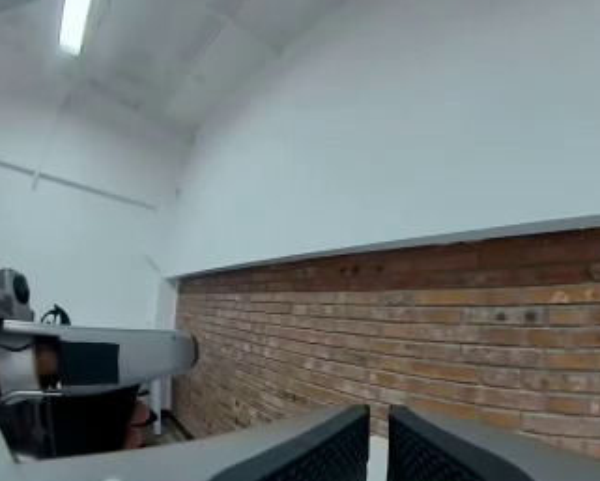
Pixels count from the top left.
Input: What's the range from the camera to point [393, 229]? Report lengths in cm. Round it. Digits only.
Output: 82
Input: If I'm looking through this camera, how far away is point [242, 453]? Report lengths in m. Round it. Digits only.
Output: 0.07
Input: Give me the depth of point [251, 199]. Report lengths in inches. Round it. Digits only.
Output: 64
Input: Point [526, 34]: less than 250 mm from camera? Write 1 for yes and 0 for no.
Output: 0
